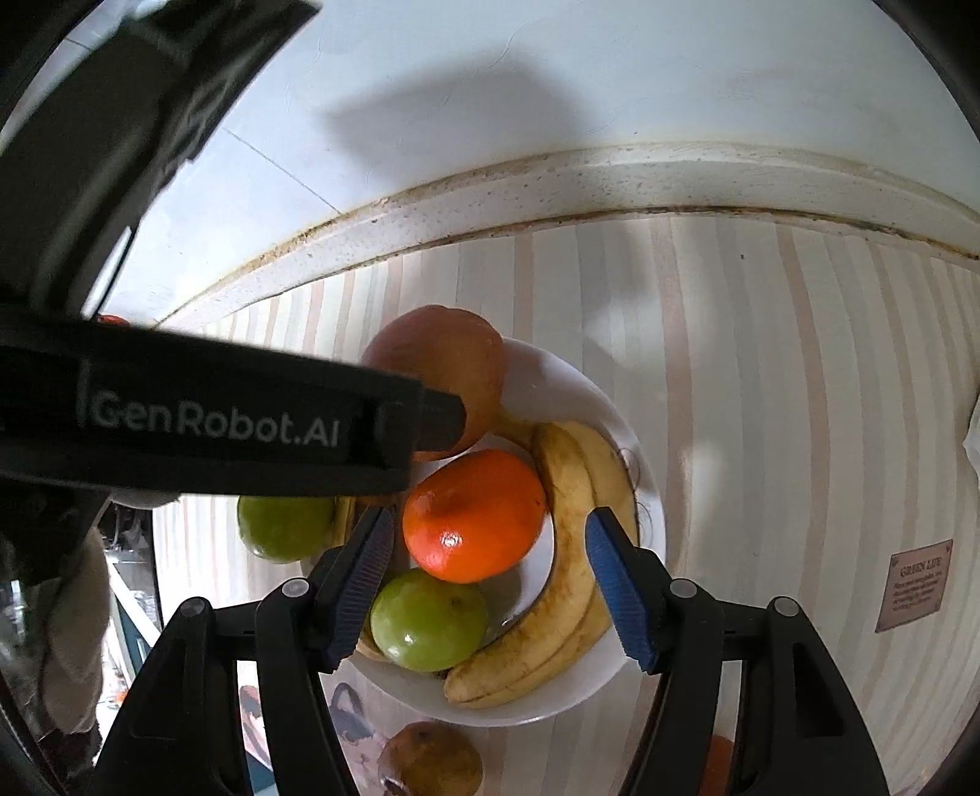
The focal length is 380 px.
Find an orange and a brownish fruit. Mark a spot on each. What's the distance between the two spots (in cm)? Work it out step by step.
Orange: at (471, 520), depth ≈ 13.5 cm
Brownish fruit: at (451, 349), depth ≈ 13.9 cm
Difference in the image plane ≈ 6.3 cm
Depth difference = 13.9 - 13.5 = 0.4 cm
Straight-line distance = √(difference in the image plane² + depth difference²) = √(6.3² + 0.4²) = 6.3 cm
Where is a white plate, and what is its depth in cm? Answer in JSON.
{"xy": [542, 388], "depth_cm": 17.2}
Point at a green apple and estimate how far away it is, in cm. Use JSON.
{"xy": [280, 529], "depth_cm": 16.7}
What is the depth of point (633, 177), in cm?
16.7
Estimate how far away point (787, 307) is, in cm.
15.2
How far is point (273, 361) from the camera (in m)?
0.044
